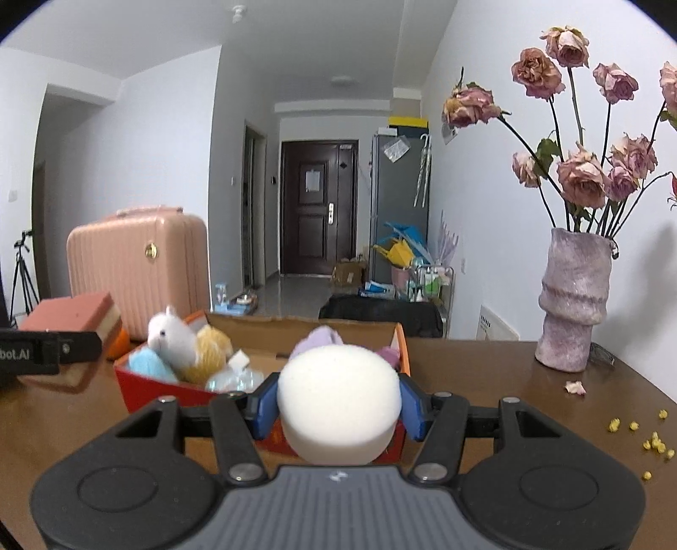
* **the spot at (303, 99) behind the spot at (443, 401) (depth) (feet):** 12.3
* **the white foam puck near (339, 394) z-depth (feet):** 0.4
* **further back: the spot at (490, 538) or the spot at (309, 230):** spot at (309, 230)
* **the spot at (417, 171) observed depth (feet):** 9.0
